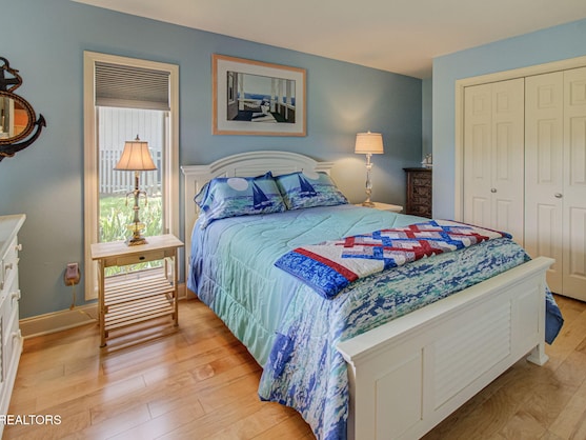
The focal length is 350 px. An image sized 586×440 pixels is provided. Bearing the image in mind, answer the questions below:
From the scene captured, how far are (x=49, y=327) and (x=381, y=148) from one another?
3.48 meters

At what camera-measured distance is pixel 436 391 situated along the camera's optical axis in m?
1.47

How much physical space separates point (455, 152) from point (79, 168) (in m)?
3.54

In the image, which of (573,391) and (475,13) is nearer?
(573,391)

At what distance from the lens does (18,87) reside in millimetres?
2421

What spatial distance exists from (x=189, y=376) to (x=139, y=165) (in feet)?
4.69

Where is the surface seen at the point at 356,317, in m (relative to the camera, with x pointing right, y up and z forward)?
(0.24, -0.36, 1.31)

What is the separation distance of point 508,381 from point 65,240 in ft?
9.96

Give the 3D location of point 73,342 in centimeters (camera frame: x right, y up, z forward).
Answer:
(-148, -83, 244)

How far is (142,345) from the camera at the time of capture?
7.72 ft

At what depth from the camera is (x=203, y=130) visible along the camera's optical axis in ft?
10.4

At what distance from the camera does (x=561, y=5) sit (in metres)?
2.58

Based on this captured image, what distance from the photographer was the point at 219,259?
2400 millimetres

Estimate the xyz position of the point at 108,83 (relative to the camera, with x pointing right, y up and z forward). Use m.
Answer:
(-1.39, 1.03, 2.72)

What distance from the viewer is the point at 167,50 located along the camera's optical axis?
2.94 m

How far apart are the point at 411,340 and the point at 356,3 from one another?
2.42m

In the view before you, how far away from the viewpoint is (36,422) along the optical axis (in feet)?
5.49

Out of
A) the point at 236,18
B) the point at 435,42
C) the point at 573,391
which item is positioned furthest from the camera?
the point at 435,42

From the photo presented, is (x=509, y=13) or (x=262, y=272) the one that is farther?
(x=509, y=13)

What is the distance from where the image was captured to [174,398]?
72.1 inches

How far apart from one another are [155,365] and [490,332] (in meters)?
1.87

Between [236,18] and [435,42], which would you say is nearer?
[236,18]

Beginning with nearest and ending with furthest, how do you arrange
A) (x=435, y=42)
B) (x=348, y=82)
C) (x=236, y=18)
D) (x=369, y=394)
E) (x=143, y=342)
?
(x=369, y=394) → (x=143, y=342) → (x=236, y=18) → (x=435, y=42) → (x=348, y=82)
